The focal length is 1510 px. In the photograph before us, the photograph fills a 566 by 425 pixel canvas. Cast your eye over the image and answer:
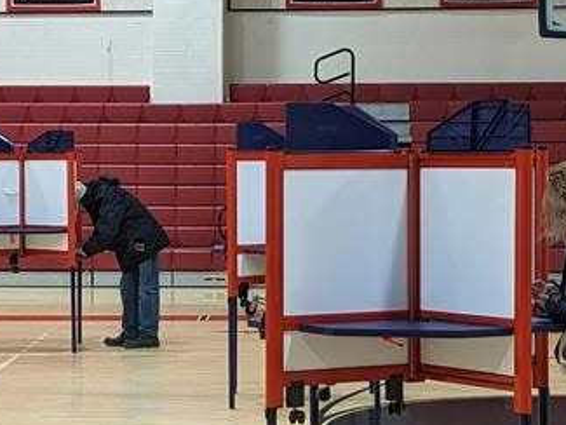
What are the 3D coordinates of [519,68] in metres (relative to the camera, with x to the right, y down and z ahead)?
(2.94, -1.79, 19.22)

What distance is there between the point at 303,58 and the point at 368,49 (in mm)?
810

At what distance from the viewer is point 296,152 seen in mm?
4746

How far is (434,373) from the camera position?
5018 mm

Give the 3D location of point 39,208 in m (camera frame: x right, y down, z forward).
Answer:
(-1.81, -0.03, 11.16)

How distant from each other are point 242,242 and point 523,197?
467 centimetres

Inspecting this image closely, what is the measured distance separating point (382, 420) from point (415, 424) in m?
0.19

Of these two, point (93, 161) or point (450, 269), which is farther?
point (93, 161)

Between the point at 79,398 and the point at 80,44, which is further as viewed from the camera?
the point at 80,44

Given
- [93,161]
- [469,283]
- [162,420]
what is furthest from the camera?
[93,161]

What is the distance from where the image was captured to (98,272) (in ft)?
55.4

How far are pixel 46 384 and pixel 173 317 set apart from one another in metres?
4.46

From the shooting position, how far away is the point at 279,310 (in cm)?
464

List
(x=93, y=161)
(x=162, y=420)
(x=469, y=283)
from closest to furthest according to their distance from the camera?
1. (x=469, y=283)
2. (x=162, y=420)
3. (x=93, y=161)

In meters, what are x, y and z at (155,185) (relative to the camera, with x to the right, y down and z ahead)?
(-1.47, -0.31, 17.55)

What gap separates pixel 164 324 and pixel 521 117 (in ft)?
29.8

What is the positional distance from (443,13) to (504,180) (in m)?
14.8

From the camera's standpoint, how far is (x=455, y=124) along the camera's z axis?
4907mm

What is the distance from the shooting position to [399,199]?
486cm

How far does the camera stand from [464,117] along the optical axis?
4921 millimetres

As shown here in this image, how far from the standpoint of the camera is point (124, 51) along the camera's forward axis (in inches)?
746

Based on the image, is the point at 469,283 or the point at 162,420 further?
the point at 162,420

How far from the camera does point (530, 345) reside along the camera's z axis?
14.9ft
